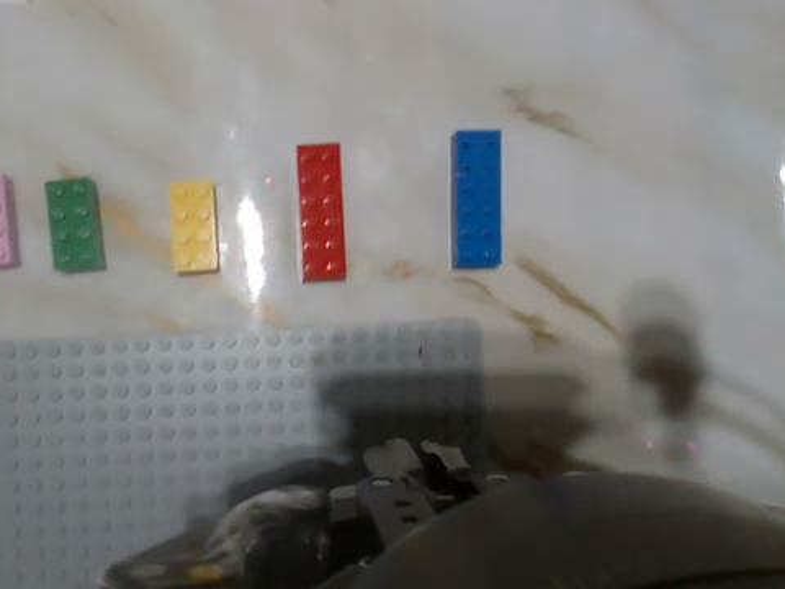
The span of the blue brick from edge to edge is 1.7 centimetres.
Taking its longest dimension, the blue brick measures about 4.9 centimetres.
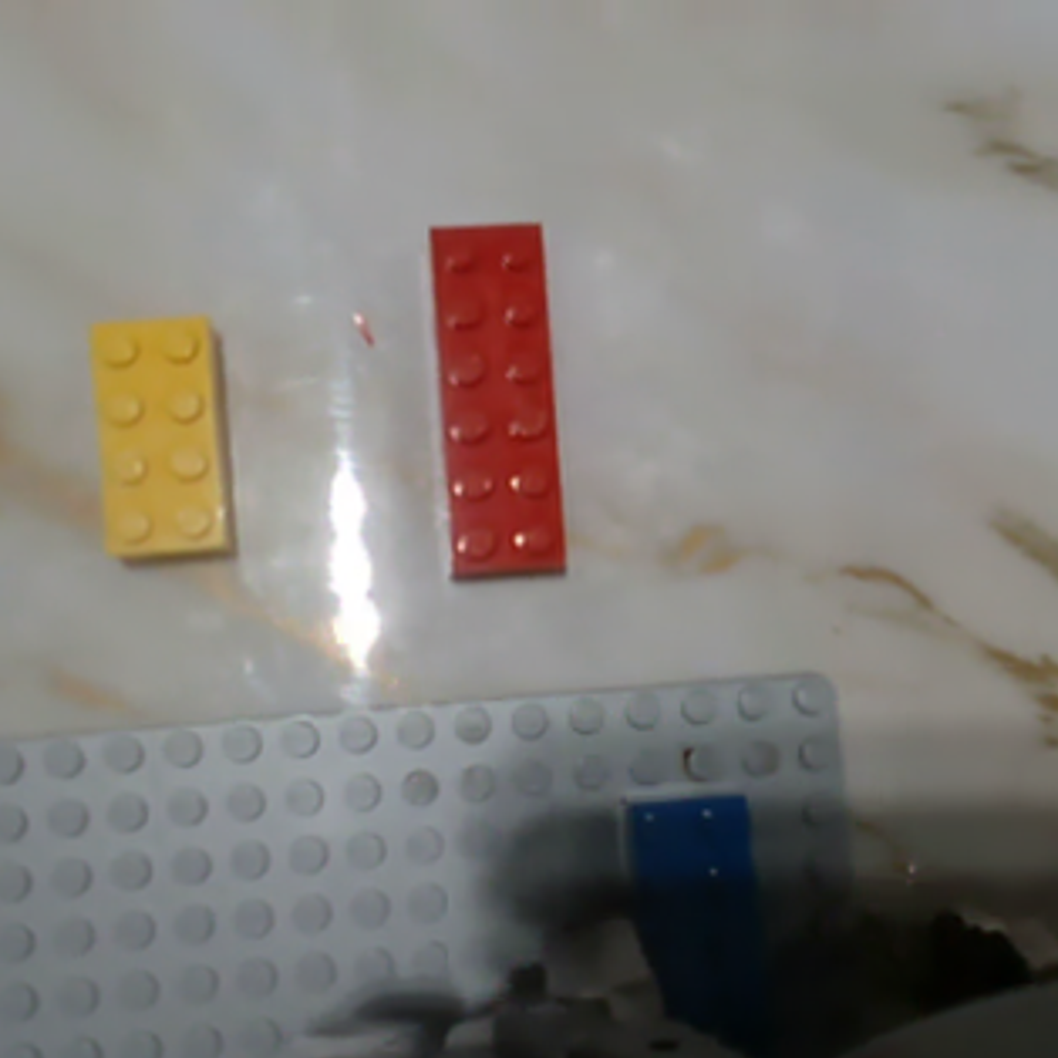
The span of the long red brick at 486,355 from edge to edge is 1.6 centimetres.
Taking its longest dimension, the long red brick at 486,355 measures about 4.9 centimetres.
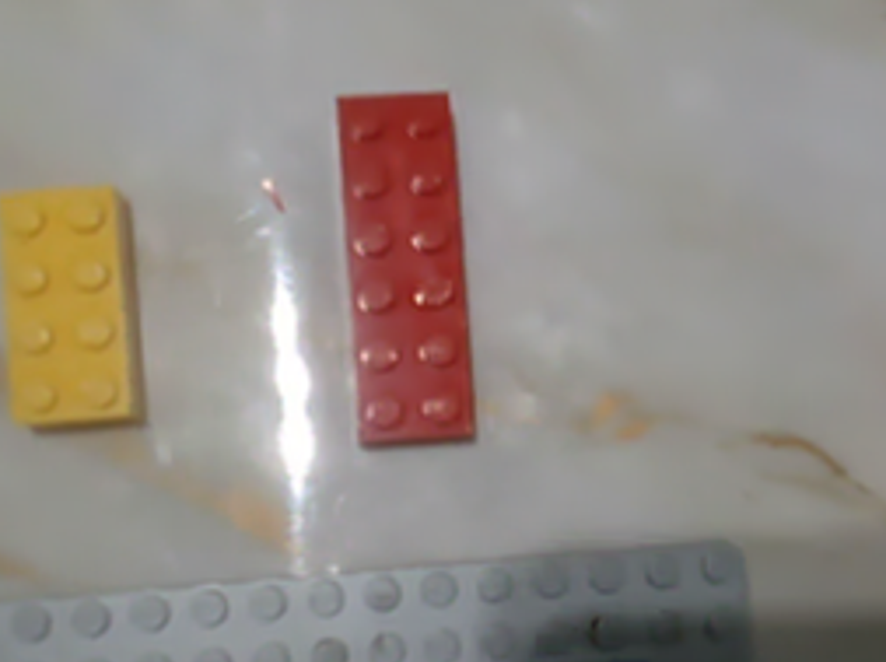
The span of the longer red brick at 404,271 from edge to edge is 1.6 centimetres.
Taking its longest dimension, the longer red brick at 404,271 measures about 4.9 centimetres.
